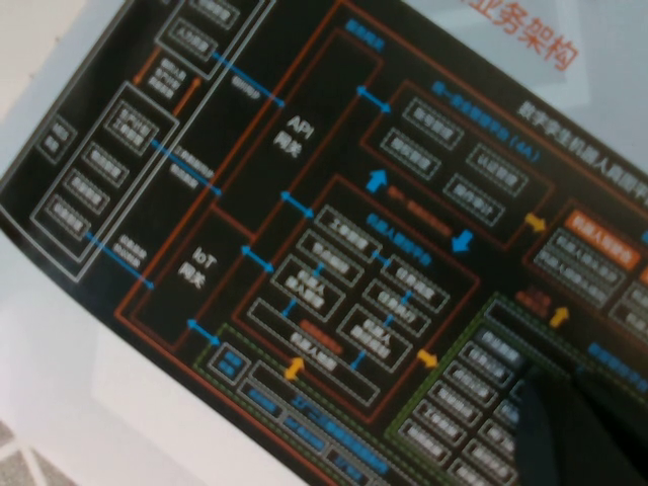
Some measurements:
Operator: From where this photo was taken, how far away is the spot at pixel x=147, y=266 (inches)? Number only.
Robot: 5.4
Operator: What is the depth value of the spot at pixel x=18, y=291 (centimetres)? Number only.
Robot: 14.5
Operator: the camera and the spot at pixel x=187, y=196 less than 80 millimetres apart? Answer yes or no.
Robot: No
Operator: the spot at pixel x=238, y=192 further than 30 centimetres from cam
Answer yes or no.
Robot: No
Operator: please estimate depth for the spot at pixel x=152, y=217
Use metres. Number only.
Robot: 0.139
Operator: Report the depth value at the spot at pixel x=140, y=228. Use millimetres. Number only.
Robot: 139
